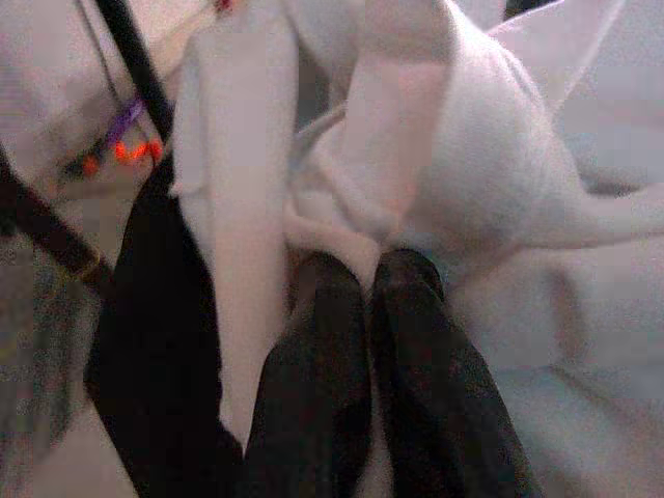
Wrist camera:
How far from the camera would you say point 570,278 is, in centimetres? 7.4 cm
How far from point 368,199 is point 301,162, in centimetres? 2.4 cm
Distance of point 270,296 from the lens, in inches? 3.7 in
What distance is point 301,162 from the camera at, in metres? 0.101 m
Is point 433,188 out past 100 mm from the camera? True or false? False
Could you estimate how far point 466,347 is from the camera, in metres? 0.065 m
